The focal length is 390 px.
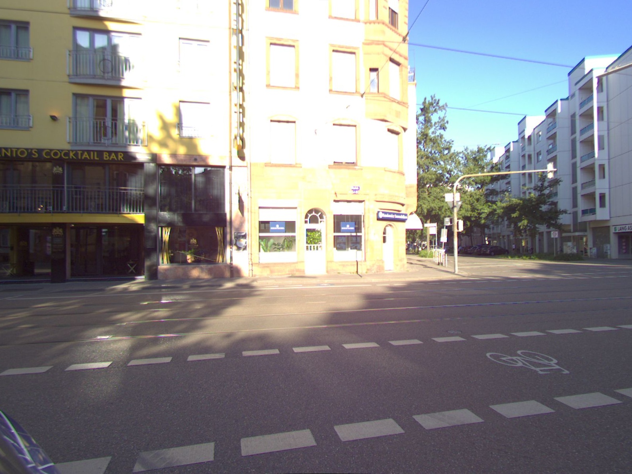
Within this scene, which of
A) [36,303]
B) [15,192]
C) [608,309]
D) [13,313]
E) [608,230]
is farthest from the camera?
[608,230]

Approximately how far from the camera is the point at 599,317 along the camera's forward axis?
7256mm

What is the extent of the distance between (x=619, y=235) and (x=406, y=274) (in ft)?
101

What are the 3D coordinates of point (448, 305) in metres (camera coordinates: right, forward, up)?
(3.18, 9.41, -1.60)

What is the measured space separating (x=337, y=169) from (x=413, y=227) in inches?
340

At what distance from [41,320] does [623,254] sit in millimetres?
45295

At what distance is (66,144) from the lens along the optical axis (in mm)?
16354

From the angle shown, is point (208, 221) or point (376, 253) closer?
point (208, 221)

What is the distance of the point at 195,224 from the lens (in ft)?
57.2

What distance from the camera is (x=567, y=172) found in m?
45.8

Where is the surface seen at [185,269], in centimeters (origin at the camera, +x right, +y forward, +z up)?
(-567, 1730, -138)

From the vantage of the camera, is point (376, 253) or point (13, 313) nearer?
point (13, 313)

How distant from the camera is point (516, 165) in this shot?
212 feet

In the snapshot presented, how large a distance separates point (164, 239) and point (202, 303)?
11.5 metres

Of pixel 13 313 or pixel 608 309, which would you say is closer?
pixel 608 309

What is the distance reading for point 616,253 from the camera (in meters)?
37.0

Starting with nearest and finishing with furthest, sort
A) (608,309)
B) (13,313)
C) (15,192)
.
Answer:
(608,309), (13,313), (15,192)

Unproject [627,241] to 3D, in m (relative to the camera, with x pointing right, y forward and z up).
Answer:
(29.75, 36.87, -0.44)

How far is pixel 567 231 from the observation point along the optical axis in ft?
136

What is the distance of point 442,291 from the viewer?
41.0 feet

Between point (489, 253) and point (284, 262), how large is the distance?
4860 centimetres

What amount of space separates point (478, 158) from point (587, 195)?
85.9 ft

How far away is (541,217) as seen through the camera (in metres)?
42.9
